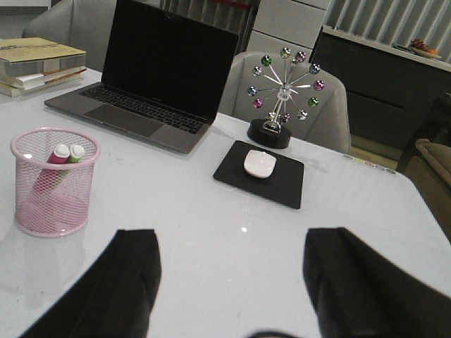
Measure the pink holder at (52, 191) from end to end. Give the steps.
Actual size ≈ 12.7 cm
Edge pixels: (55, 128), (55, 236)
Apparent size = 236 - 128 = 108 px
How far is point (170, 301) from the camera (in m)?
0.369
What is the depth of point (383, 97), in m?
3.216
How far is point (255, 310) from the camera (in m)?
0.388
